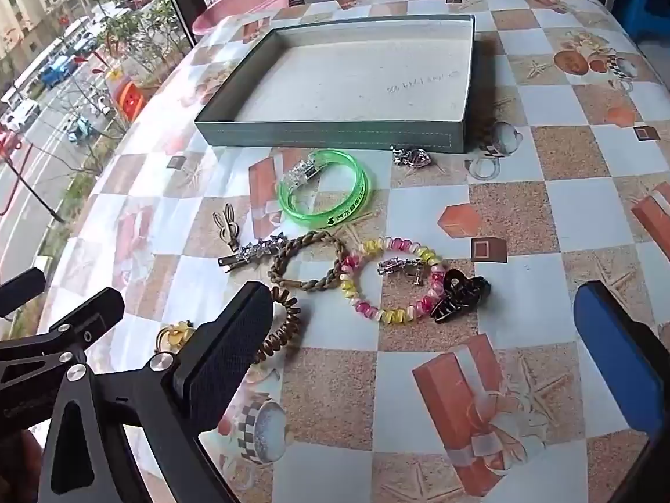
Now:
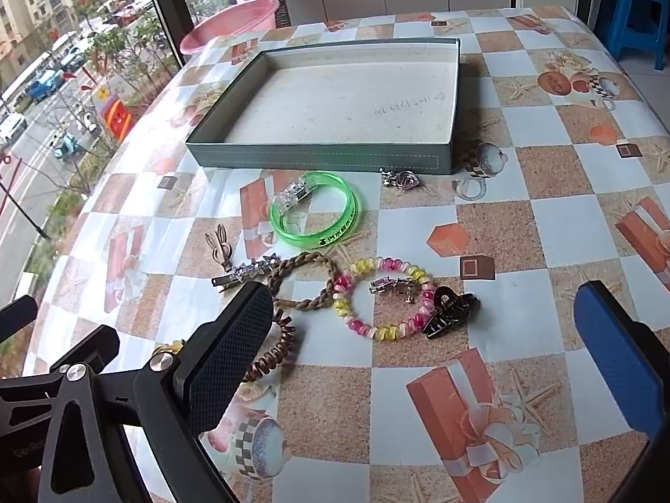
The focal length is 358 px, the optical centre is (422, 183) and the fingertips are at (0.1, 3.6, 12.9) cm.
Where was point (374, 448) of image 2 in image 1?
[377, 435]
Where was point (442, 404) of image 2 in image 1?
[448, 391]
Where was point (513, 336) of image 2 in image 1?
[524, 322]
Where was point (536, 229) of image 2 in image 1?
[550, 212]
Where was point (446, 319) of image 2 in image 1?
[455, 304]
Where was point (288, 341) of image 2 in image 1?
[293, 323]
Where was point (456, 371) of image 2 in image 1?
[463, 357]
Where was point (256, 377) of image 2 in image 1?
[260, 359]
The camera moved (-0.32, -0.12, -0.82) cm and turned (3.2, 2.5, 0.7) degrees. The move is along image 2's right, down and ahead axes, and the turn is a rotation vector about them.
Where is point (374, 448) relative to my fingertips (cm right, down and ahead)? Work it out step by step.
Match in image 1: (377, 435)
Lens distortion: too large to triangulate
Estimated depth ≈ 17.2 cm
Right of the camera ≈ -2.9 cm
Down from the camera ≈ 16.1 cm
From the fingertips = (right, down, depth) - fingertips = (-2.9, 16.1, 17.2) - (0.1, 3.6, 12.9) = (-3.0, 12.5, 4.3) cm
If I closed now, would that point be between the fingertips? no
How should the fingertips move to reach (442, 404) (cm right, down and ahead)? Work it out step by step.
Match in image 1: (448, 391)
Lens distortion: too large to triangulate
Estimated depth ≈ 19.1 cm
Right of the camera ≈ 1.2 cm
Down from the camera ≈ 13.7 cm
From the fingertips = (right, down, depth) - fingertips = (1.2, 13.7, 19.1) - (0.1, 3.6, 12.9) = (1.1, 10.1, 6.2) cm
If I closed now, would that point be between the fingertips? no
